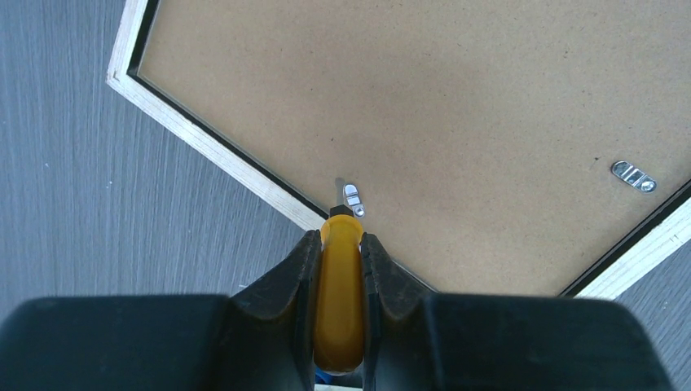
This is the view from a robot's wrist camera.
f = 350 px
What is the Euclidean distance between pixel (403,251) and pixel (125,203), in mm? About 237 millimetres, straight-line.
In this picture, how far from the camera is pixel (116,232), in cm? Maybe 30.9 centimetres.
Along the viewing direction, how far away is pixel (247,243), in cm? 27.0 centimetres or so.
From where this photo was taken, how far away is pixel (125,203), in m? Its depth is about 0.296 metres.
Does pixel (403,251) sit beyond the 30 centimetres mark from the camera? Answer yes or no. no
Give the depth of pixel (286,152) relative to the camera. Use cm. That's 22.9 centimetres.
